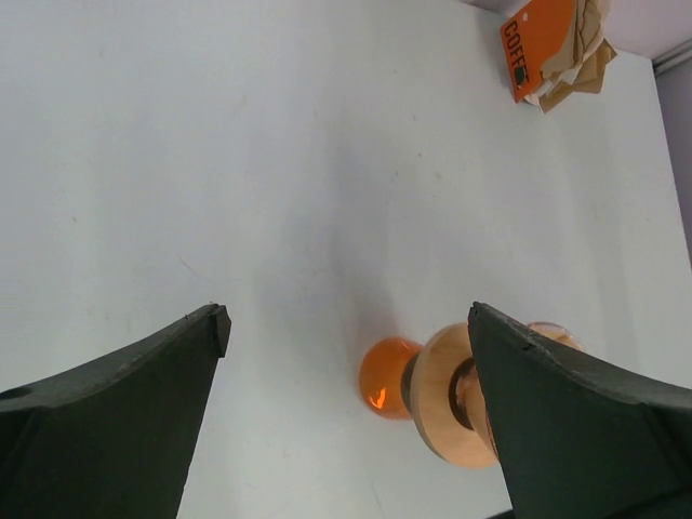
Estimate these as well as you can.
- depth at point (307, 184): 0.469 m
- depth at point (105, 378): 0.084 m
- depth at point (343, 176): 0.489 m
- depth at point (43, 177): 0.365 m
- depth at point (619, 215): 0.703 m
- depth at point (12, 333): 0.340 m
